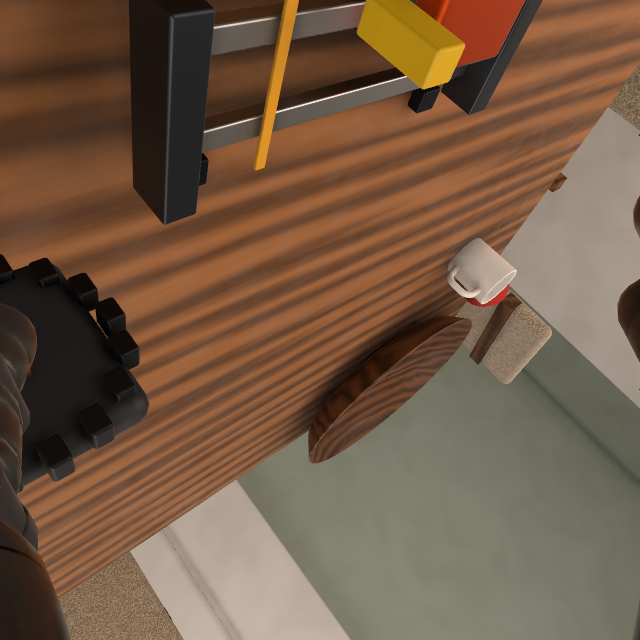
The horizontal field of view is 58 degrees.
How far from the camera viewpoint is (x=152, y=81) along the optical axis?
0.262 m

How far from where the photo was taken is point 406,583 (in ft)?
10.488

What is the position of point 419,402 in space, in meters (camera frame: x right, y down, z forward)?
(0.681, 0.564, 3.921)

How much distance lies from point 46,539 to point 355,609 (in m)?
2.706

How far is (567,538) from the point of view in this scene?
3.594 metres

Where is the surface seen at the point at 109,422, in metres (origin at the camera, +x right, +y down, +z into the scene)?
(-0.089, 0.044, 0.243)

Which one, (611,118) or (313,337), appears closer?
(313,337)

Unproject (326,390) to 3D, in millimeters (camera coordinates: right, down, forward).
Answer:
(12, 134, 1086)

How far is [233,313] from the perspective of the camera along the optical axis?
59.5 cm

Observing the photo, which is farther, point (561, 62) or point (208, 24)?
point (561, 62)

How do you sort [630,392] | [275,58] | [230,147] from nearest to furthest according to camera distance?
[275,58] < [230,147] < [630,392]

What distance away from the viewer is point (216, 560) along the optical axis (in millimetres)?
2924

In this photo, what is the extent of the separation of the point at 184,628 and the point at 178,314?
105.80 inches

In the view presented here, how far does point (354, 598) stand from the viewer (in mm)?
3085

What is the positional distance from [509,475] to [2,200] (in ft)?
12.725

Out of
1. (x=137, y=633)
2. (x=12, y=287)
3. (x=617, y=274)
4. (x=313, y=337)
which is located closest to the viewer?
(x=12, y=287)

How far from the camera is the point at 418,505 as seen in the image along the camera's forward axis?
3.483 metres

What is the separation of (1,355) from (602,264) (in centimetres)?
347.3

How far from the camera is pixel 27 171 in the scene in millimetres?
310

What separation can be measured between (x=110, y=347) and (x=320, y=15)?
208 mm

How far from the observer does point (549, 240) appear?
335.3cm

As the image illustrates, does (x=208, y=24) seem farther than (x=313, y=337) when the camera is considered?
No

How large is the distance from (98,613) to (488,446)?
2863mm
